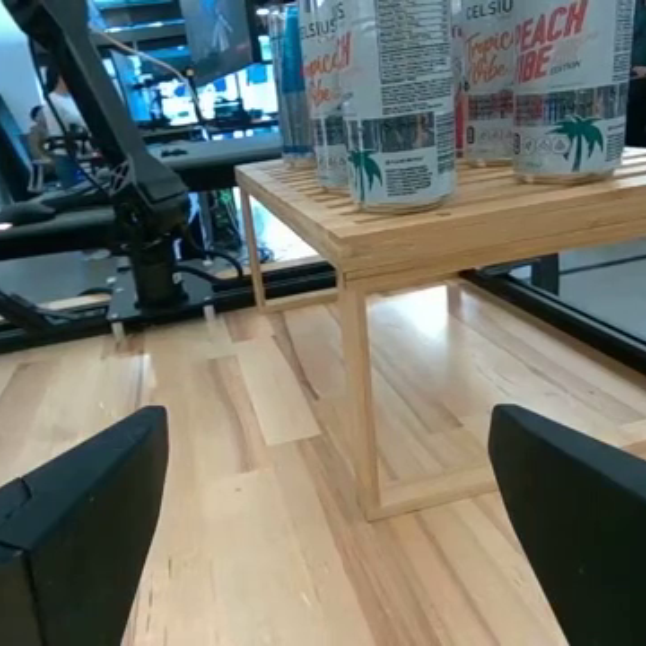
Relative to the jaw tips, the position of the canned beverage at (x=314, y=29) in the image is higher.
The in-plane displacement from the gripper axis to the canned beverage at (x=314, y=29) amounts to 10 millimeters right and 100 millimeters up.
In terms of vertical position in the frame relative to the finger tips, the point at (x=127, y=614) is further down.
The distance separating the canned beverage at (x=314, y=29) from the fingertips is 304 millimeters.
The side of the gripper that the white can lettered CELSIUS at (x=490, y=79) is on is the right.
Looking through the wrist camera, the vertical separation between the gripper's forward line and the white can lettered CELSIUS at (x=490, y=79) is 74 millimeters up.
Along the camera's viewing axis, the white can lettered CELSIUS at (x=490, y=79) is 377 millimeters out.
